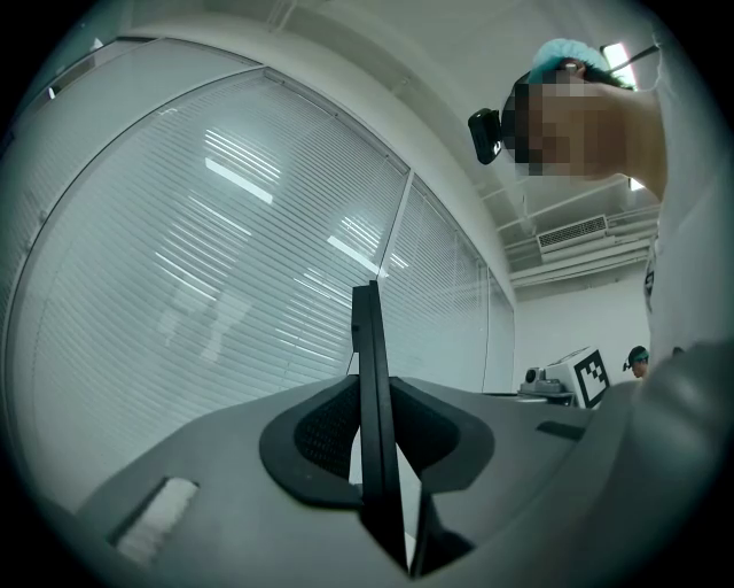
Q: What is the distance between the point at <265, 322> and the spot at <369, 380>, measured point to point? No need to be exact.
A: They're about 396 mm apart.
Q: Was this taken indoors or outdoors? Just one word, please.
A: Indoors
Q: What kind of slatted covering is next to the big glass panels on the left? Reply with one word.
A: Blinds
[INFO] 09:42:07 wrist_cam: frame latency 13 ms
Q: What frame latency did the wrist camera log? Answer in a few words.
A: 13 ms
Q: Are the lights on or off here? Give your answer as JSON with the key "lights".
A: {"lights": "on"}
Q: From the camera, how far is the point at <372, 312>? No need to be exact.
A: Somewhere near 123 mm.
